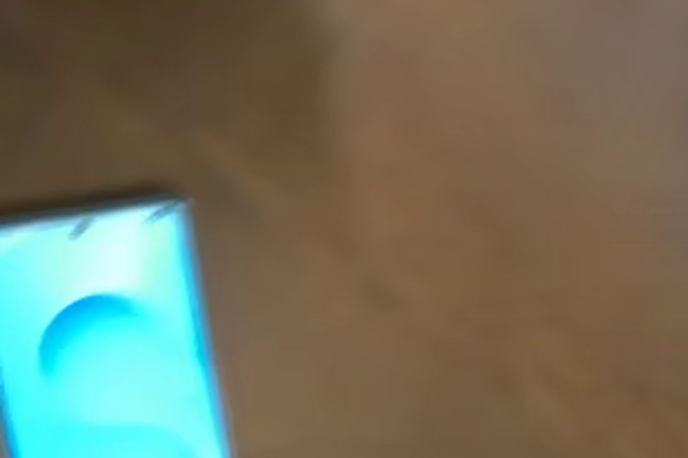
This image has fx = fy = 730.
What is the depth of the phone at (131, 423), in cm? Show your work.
Real span ≈ 6.9 cm
Endpoints: (9, 448), (221, 405)
Apparent span = √((221 - 9)² + (448 - 405)²) = 216 px
Distance from the camera = focal length × real span / apparent span = 730 × 6.9 / 216 = 23.3 cm
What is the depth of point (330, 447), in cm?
29.4
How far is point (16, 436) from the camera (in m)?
0.219
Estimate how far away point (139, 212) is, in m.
0.233
